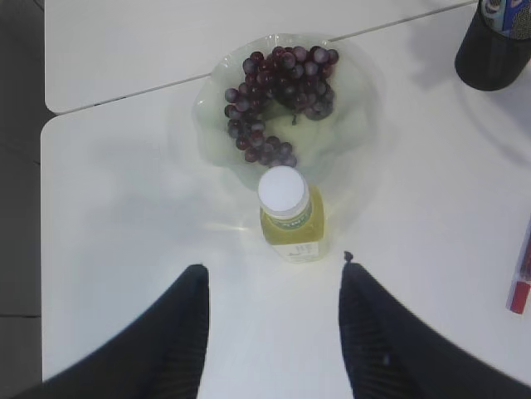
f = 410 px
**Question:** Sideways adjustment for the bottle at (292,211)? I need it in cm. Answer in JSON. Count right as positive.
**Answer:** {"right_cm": 1.7}

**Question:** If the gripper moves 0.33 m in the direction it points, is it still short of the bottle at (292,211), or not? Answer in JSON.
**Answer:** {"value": false}

